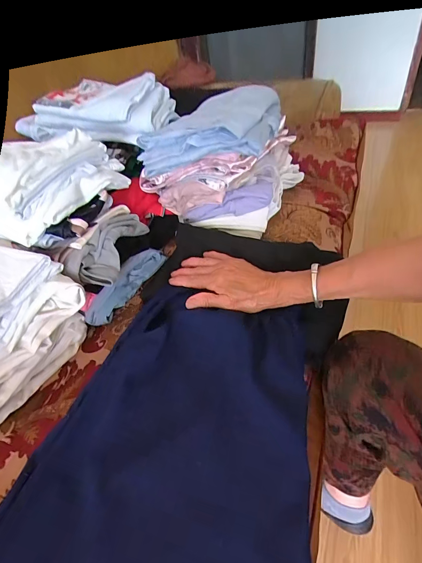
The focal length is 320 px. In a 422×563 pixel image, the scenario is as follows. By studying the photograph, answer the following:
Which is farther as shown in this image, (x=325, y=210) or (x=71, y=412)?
(x=325, y=210)

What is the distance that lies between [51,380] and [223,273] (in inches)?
10.65

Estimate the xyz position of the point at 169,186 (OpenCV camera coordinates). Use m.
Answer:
(-0.076, -0.174, 0.586)

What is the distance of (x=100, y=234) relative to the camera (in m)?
0.473

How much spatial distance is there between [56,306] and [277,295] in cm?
28.5

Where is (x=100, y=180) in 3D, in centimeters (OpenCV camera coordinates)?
(-16.6, -15.1, 47.7)

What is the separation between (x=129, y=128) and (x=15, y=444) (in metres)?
0.556

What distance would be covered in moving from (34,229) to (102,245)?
0.088 metres

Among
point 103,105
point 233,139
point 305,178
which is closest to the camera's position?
point 233,139

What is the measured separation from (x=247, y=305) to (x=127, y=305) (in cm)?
19.9

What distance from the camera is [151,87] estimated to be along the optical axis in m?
0.621

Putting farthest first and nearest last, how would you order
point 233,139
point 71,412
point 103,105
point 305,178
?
point 305,178, point 103,105, point 233,139, point 71,412

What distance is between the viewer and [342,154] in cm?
72.8

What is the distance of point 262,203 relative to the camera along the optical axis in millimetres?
544

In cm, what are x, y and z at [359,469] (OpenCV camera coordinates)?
(20.7, 26.3, 44.6)

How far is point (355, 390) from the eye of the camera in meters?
0.350

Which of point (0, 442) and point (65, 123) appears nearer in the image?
point (0, 442)

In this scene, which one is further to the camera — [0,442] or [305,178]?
[305,178]

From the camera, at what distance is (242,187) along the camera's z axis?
0.554 m

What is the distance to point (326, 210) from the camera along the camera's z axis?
655 millimetres

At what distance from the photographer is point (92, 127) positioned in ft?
2.177

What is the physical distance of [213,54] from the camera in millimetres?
1593

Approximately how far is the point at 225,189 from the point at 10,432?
44.8 cm
